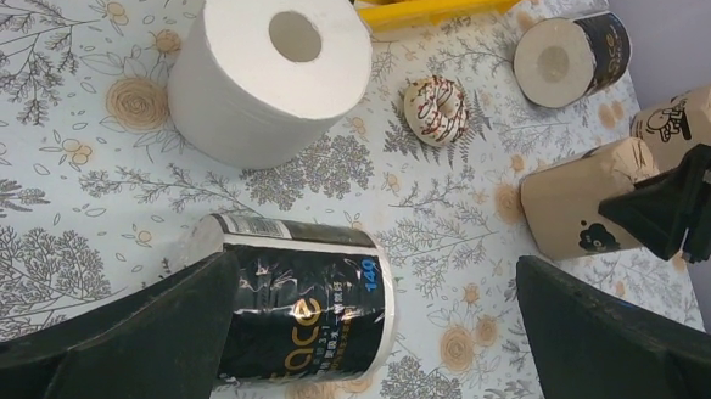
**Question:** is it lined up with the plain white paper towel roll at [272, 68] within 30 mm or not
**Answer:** no

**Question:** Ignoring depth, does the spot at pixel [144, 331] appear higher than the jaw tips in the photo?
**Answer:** no

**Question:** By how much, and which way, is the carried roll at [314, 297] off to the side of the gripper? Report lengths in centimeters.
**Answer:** left: 3.4 cm

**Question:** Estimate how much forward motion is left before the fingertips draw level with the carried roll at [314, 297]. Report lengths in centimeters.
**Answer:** roughly 4.6 cm

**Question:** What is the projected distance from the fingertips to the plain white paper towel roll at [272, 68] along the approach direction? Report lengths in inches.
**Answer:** roughly 6.1 in

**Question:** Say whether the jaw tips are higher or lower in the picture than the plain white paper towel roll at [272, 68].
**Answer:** lower

